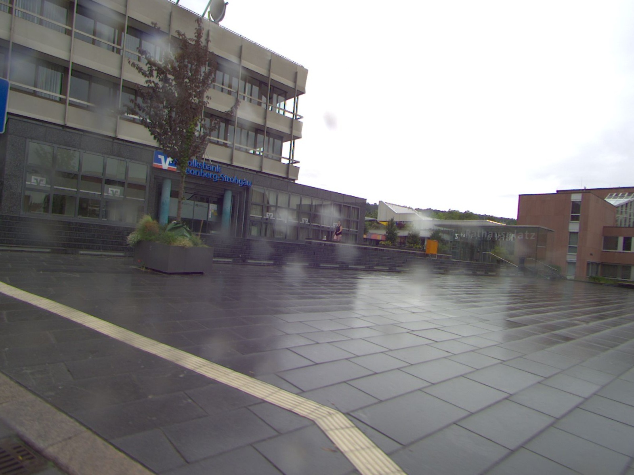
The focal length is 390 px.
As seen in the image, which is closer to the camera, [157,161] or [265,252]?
[265,252]

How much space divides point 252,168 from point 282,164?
2.80 m

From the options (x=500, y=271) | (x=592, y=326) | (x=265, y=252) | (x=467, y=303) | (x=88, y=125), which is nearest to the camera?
(x=592, y=326)

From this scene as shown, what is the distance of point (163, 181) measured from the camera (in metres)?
21.0

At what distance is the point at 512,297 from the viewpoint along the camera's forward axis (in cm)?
1467

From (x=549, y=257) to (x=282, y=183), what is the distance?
35767mm

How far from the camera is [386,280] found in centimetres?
1562

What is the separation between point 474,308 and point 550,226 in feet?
138

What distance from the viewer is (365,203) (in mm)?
31154

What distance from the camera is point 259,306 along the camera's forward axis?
734 centimetres

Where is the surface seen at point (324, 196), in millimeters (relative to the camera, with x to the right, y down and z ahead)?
(531, -2837, 28183)

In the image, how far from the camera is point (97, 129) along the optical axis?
21.8m

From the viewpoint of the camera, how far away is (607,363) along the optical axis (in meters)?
6.16

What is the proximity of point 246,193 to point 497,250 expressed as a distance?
25336 mm

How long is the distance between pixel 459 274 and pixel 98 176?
73.0 feet

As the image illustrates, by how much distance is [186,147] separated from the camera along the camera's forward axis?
424 inches

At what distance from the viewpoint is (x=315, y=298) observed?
9.08 meters

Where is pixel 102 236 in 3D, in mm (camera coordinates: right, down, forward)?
(-7302, -23, 13204)

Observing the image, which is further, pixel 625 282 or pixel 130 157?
pixel 625 282

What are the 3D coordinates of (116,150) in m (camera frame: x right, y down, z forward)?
(-9.65, -4.05, 18.86)

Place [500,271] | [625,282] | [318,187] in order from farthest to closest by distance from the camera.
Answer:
1. [625,282]
2. [500,271]
3. [318,187]

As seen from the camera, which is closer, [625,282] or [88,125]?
[88,125]

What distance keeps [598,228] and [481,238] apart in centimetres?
1545
